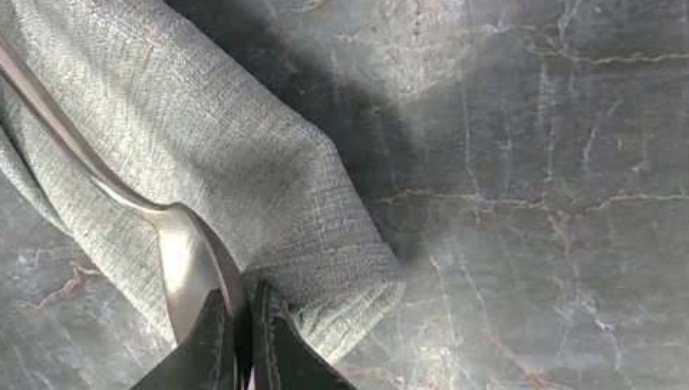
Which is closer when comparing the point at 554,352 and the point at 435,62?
the point at 435,62

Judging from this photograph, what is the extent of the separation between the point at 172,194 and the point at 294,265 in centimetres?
4.5

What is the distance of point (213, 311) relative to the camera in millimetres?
122

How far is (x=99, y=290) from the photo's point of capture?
23.9 centimetres

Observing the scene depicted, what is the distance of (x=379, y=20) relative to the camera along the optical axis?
14.6 cm

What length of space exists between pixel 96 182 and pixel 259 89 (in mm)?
53

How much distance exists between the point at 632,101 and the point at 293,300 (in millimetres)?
83

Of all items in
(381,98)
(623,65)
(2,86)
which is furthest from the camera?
(2,86)

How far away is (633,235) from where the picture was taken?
5.74 inches

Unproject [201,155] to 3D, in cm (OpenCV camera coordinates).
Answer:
(-3.7, -1.0, 15.9)

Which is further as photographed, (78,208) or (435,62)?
(78,208)

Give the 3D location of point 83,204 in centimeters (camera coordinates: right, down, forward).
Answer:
(-8.1, 0.3, 18.3)

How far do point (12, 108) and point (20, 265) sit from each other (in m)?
0.105

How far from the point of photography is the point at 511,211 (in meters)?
0.154

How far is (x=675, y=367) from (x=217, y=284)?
0.359ft

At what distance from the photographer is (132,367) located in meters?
0.254

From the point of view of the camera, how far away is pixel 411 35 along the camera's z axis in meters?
0.145

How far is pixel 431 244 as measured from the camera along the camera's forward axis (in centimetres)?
16.7

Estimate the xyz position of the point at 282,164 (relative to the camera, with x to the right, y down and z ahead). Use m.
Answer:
(-0.016, -0.008, 0.154)

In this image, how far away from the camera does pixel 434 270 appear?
0.170 m

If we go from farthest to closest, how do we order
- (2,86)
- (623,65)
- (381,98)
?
(2,86), (381,98), (623,65)

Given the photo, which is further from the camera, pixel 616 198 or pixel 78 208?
pixel 78 208

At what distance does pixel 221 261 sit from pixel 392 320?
0.063 metres
